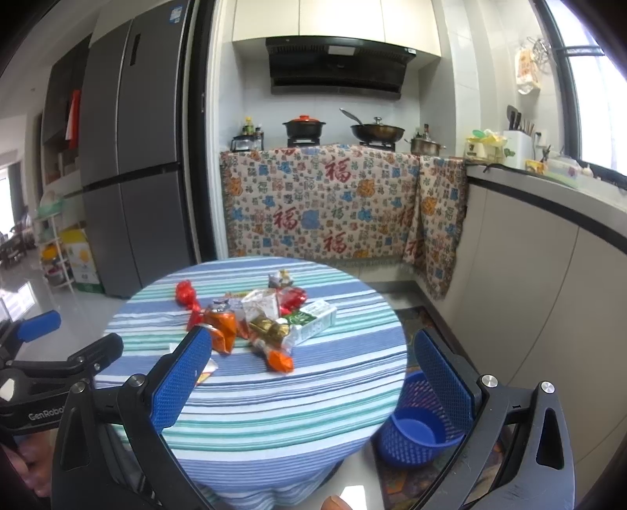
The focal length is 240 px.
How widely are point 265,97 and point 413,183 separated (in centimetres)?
113.5

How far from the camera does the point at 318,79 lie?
4.084ft

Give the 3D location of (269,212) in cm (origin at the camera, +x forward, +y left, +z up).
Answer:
(112.2, 20.2, 22.4)

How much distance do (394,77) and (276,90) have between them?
79.8cm

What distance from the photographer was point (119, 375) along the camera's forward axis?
0.293 m

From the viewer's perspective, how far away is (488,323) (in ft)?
2.195

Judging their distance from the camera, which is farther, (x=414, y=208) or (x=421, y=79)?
(x=421, y=79)

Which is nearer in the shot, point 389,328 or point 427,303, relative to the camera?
point 389,328

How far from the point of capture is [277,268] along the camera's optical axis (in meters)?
0.703

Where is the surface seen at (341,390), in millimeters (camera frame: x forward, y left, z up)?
(324, -44, -196)

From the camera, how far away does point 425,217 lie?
3.354 ft

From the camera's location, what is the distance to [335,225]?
1.157 m

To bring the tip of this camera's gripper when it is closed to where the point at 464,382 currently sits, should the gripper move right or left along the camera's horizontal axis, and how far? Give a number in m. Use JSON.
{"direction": "right", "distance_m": 0.053}

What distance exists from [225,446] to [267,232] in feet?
3.321

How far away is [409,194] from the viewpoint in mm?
1096

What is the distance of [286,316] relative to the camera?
440 mm

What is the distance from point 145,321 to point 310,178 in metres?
0.881

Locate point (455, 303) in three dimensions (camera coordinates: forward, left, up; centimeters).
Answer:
(90.1, -61.9, -19.0)

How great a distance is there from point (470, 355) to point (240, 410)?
0.882 meters

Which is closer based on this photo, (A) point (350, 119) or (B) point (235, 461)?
(B) point (235, 461)

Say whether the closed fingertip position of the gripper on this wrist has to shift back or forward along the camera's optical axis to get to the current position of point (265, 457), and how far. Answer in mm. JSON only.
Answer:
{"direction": "forward", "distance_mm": 89}

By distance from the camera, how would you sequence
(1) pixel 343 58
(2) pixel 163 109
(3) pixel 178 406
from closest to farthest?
(3) pixel 178 406 < (2) pixel 163 109 < (1) pixel 343 58

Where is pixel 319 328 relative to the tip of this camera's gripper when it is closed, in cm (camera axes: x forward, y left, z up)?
(31.8, -1.4, -9.4)

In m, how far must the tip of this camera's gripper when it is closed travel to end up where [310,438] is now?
0.227

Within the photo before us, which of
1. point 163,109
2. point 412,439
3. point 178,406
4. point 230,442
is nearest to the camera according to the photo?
point 178,406

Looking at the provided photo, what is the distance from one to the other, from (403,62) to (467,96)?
0.467 m

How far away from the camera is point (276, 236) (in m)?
1.173
